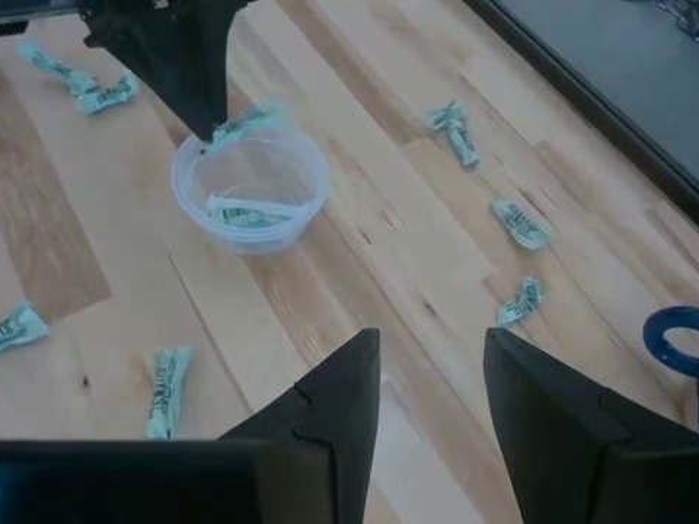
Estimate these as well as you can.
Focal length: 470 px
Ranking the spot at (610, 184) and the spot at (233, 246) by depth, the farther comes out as the spot at (610, 184).
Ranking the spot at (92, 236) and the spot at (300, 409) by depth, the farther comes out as the spot at (92, 236).
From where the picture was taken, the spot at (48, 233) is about 35.4 cm away.
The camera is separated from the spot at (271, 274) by 35.9 cm.
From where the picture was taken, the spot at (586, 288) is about 38.9 cm away.
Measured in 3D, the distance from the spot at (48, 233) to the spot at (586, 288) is 41.9 cm.
